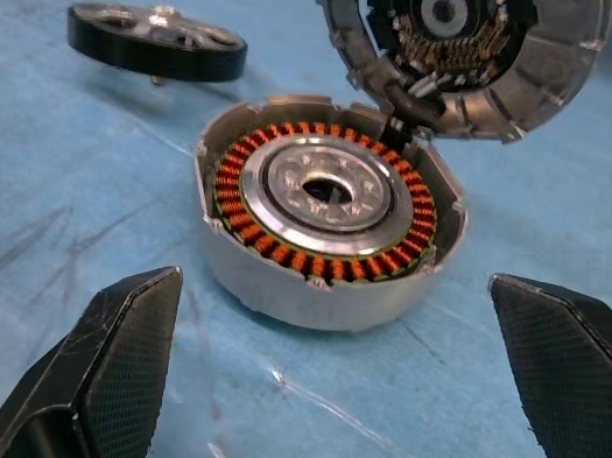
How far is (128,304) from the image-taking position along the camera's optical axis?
75mm

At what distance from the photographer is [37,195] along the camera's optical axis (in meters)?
0.169

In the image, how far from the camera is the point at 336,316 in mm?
144

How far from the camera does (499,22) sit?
0.490 feet

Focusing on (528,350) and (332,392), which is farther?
(332,392)

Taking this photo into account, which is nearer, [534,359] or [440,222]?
[534,359]

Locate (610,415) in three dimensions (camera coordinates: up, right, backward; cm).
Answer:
(-2.7, 4.3, -6.7)

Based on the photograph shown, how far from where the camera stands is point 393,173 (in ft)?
0.577

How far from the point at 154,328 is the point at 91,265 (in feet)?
0.273

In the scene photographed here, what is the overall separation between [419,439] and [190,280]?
0.087 meters

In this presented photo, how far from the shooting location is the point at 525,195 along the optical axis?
0.216 metres

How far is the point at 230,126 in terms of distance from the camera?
174 mm

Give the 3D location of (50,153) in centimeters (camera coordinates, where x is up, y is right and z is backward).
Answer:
(3.1, -10.6, -18.4)

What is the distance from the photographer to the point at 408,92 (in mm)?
183

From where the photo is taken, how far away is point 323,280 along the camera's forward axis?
139mm

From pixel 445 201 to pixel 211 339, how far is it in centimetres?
9.7

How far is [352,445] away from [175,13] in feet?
0.730

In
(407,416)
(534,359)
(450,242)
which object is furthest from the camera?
(450,242)

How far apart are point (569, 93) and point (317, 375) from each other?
0.119 m

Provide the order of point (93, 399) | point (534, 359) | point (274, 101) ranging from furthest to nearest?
point (274, 101), point (534, 359), point (93, 399)

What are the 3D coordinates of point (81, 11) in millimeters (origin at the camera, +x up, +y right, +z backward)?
(102, -105, -209)
